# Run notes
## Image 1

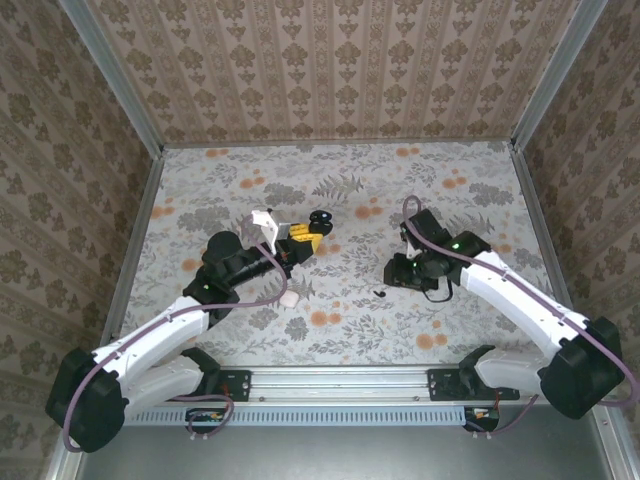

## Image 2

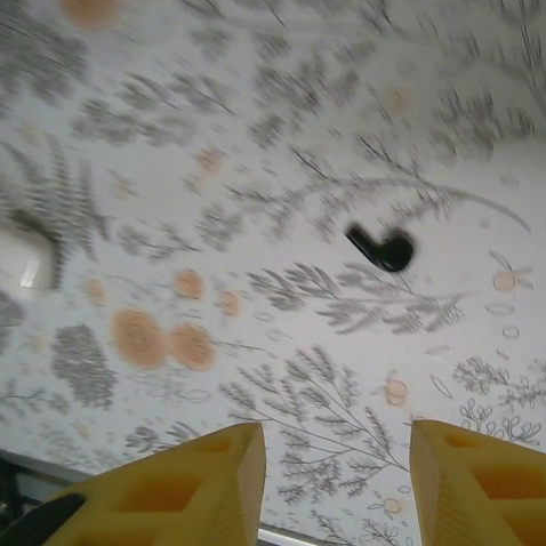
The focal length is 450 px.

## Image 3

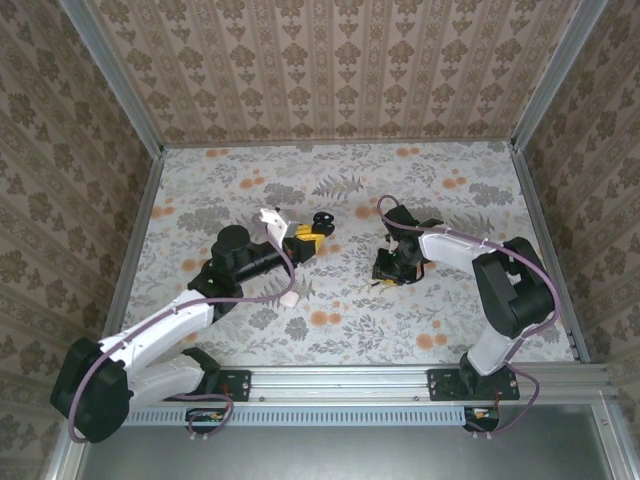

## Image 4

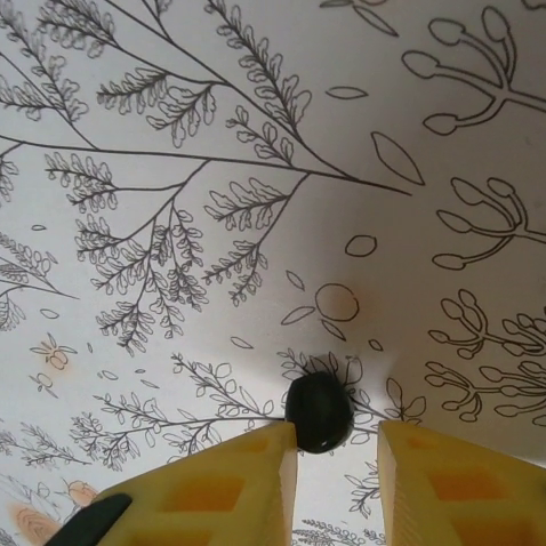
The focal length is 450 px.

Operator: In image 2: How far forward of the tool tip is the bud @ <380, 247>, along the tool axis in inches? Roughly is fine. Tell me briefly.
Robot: The bud @ <380, 247>: 5 in.
